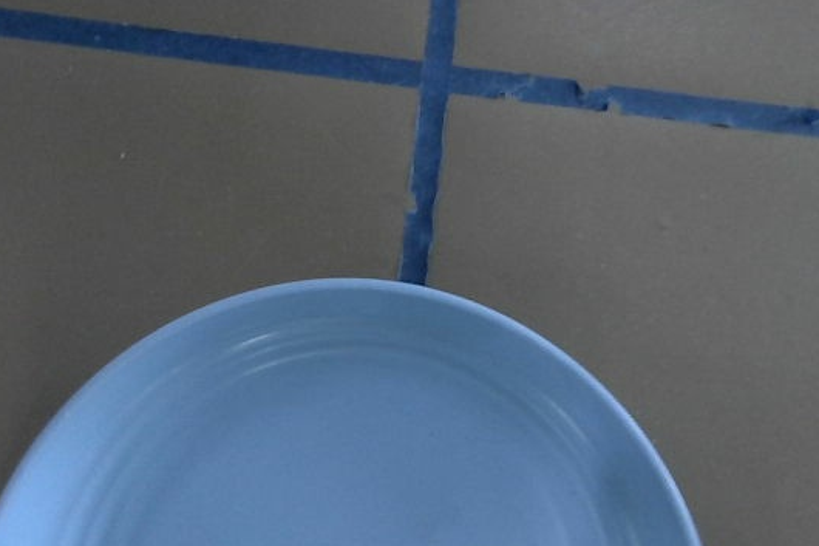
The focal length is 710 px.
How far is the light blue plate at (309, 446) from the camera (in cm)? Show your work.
Physical size ≈ 17.5 cm
Edge pixels: (34, 446), (649, 446)
Apparent size = 649 − 34 = 615 px
Distance = focal length × physical size / apparent size = 710 × 17.5 / 615 = 20.2 cm
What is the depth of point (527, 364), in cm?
21.6
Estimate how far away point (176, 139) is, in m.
0.233
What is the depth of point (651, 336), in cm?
23.0
